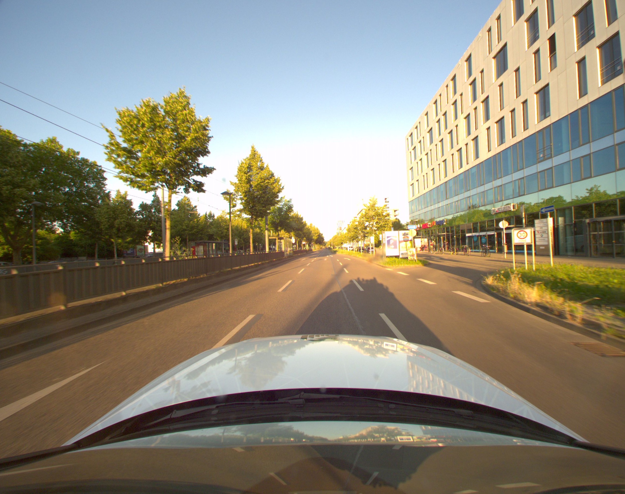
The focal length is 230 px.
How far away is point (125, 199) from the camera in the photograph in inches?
782

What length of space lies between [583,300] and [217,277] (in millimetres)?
12275

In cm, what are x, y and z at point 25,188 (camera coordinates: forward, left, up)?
(2121, 2644, 510)

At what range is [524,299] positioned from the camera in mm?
5563

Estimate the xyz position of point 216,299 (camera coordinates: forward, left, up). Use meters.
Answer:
(7.07, 3.04, -1.60)

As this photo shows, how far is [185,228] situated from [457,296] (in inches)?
1163

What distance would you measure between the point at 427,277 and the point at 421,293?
147 inches

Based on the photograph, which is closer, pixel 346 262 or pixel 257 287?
pixel 257 287

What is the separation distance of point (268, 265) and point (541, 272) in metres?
16.0

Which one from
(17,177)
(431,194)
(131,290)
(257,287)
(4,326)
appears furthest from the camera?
(431,194)

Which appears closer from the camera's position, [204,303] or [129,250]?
[204,303]

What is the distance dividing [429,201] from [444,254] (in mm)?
15385

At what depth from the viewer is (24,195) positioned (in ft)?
66.3

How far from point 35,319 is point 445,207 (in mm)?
41562

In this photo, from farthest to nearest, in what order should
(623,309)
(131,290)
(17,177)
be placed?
(17,177), (131,290), (623,309)

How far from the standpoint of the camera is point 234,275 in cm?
1212

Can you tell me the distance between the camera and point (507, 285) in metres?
6.33

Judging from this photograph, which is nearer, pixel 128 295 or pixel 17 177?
pixel 128 295

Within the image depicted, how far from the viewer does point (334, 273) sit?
1356cm

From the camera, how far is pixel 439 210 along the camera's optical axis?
38494 millimetres

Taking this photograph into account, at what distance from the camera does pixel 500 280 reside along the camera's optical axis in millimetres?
7023

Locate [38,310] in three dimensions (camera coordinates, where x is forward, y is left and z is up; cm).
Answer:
(464, 551, -126)

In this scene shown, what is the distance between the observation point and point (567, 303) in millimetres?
4808
